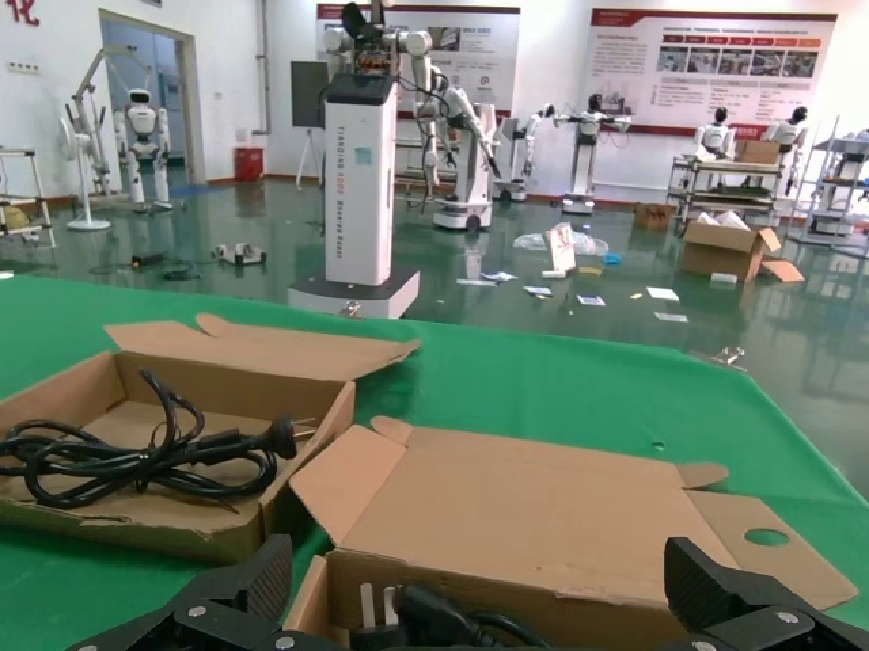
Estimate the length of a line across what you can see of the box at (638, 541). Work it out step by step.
Actual span ≈ 30.3 cm
Endpoints: (321, 524), (814, 551)
Apparent span = √((814 − 321)² + (551 − 524)²) = 494 px
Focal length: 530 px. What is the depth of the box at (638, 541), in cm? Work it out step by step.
Distance from the camera = focal length × actual span ÷ apparent span = 530 × 30.3 ÷ 494 = 32.5 cm
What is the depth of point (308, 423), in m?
0.506
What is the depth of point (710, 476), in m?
0.434
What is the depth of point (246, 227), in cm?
529.9
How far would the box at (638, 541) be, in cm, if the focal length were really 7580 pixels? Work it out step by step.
Distance from the camera = focal length × actual span ÷ apparent span = 7580 × 30.3 ÷ 494 = 464.9 cm
